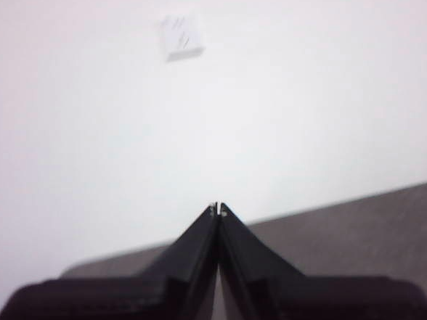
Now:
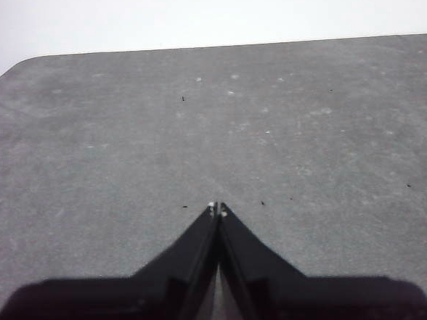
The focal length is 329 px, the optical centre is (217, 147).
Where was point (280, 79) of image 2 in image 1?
hidden
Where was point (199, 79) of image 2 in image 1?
hidden
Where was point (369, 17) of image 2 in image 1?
[343, 187]
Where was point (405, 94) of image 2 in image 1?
hidden
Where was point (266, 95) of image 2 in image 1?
hidden
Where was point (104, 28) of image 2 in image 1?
[125, 237]
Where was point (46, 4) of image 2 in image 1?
[76, 229]
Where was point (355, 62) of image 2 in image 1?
[340, 242]
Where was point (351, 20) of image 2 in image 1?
[329, 193]
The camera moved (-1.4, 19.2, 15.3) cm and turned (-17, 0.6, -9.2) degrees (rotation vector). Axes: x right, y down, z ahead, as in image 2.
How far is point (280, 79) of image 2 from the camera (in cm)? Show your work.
Same point in image 1: hidden, so can't triangulate
Depth by eye ≈ 57.7 cm
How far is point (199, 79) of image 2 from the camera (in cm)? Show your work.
Same point in image 1: hidden, so can't triangulate
Depth by eye ≈ 59.1 cm
